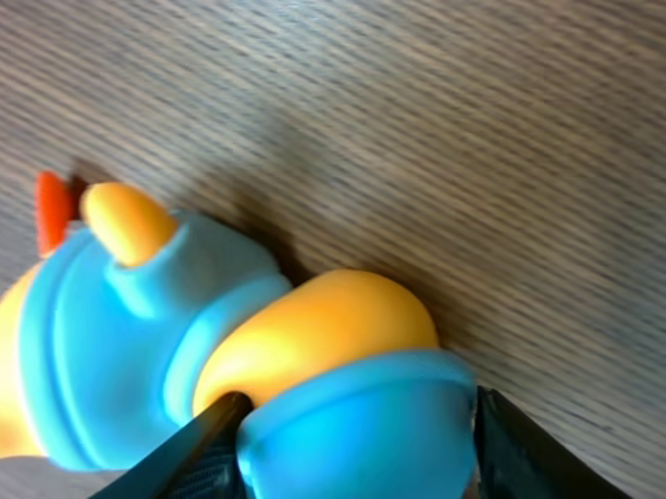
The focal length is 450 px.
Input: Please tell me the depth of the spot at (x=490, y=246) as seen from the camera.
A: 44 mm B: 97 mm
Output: B
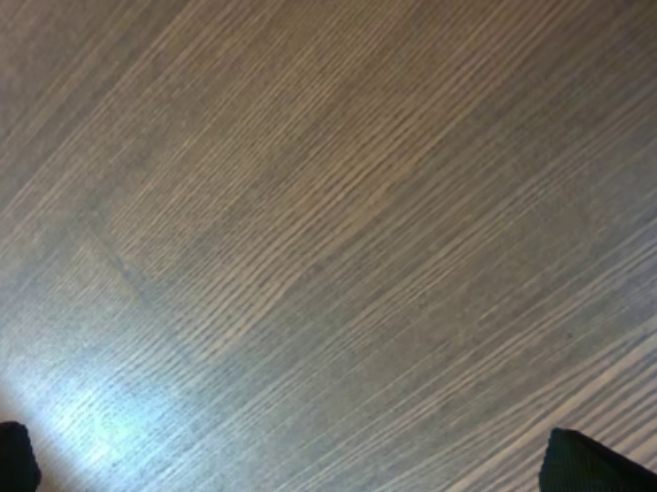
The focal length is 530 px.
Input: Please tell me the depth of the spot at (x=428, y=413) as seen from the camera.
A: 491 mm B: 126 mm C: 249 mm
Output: C
